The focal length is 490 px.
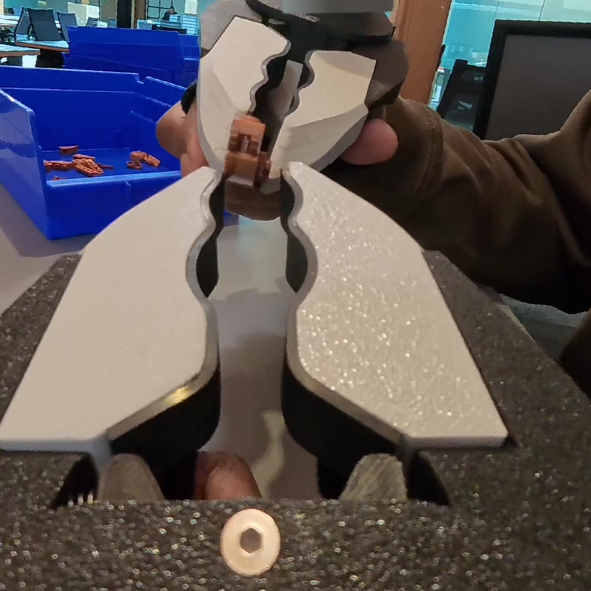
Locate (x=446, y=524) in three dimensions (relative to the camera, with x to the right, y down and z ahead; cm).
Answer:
(1.5, 2.2, 5.8)

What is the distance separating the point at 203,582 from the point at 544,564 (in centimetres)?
3.3

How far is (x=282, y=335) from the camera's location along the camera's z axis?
0.309m

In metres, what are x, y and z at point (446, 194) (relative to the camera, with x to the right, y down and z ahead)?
(0.109, -0.078, 0.361)

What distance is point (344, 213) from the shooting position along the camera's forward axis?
106mm

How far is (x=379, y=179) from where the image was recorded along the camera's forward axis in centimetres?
33.9

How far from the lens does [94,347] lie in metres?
0.076

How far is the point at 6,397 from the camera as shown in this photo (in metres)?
0.069

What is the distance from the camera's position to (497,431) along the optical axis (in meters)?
0.071

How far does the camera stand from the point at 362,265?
9.4 centimetres

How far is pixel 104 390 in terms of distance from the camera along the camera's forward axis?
0.232ft

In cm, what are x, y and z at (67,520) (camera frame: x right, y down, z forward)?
(-2.4, 2.3, 5.5)

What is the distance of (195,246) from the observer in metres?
0.096
